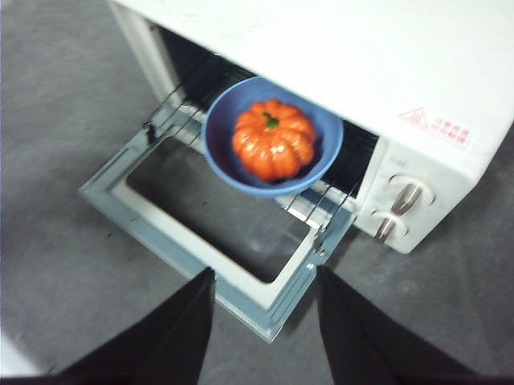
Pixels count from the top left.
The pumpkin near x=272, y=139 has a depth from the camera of 13 inches.
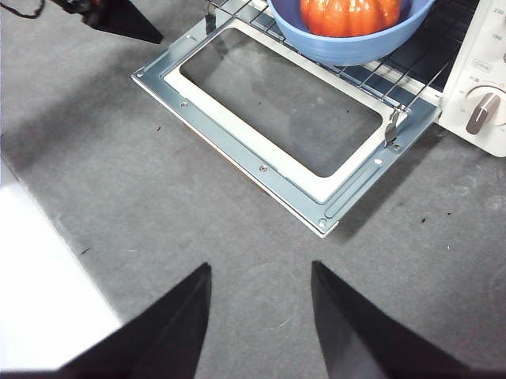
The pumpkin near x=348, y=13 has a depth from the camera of 11 inches.
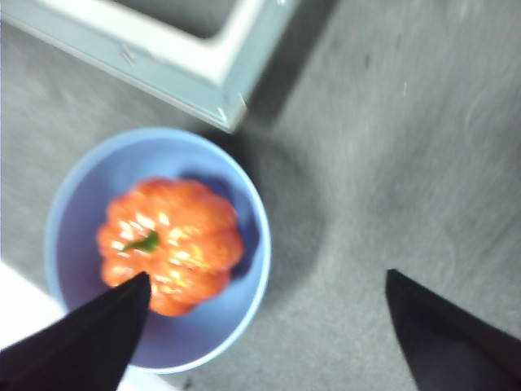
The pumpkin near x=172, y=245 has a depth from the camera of 8 inches.
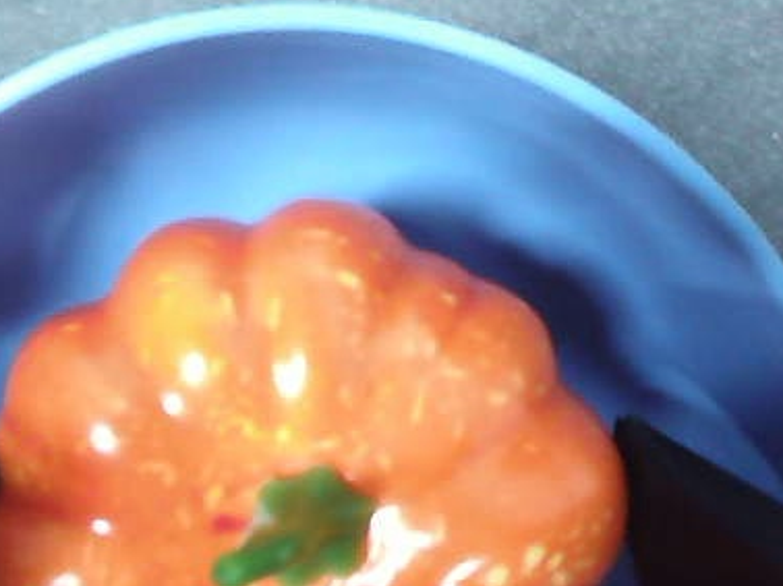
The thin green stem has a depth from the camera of 4 inches.
